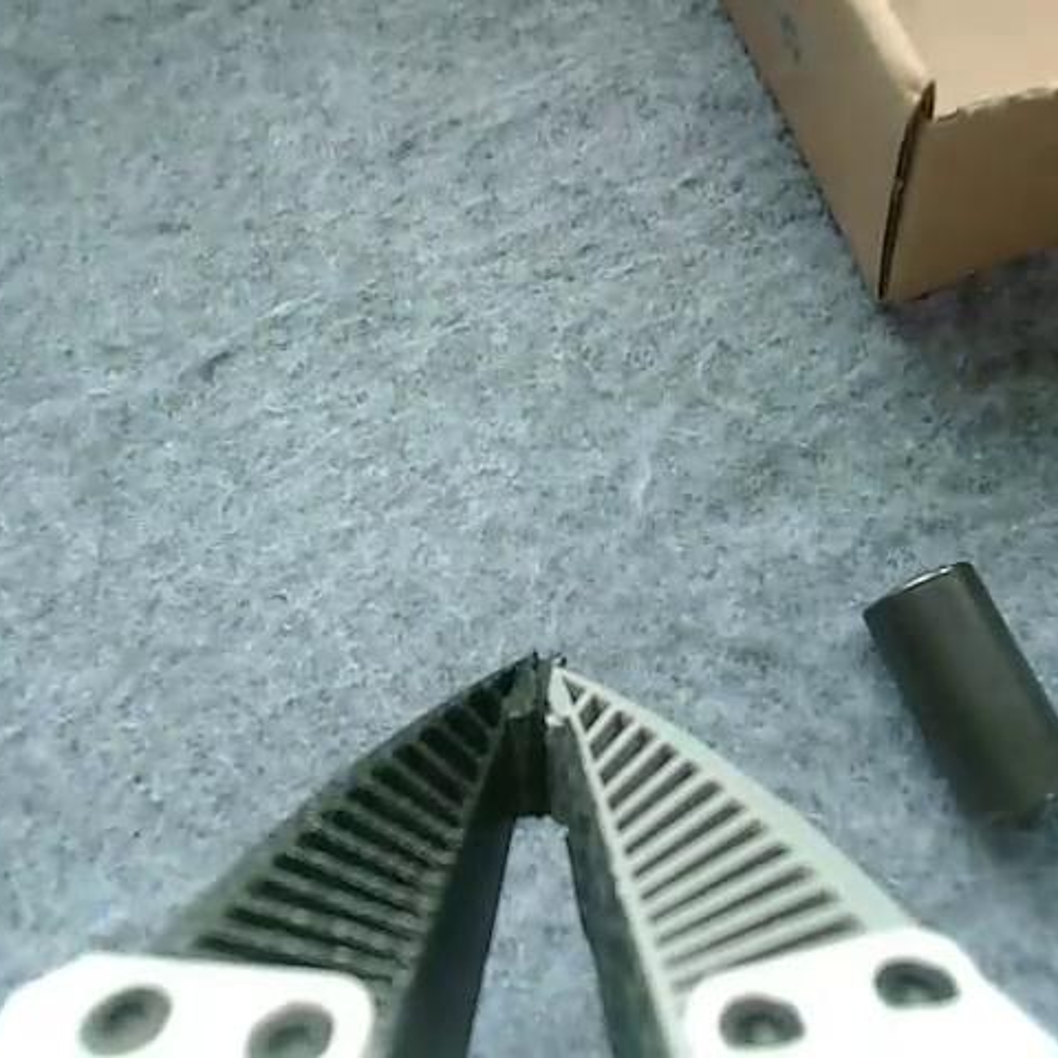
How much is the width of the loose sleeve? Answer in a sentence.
The real width of the loose sleeve is roughly 1.7 cm.
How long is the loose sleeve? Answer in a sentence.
Tip to tip, the loose sleeve measures about 3.4 cm.
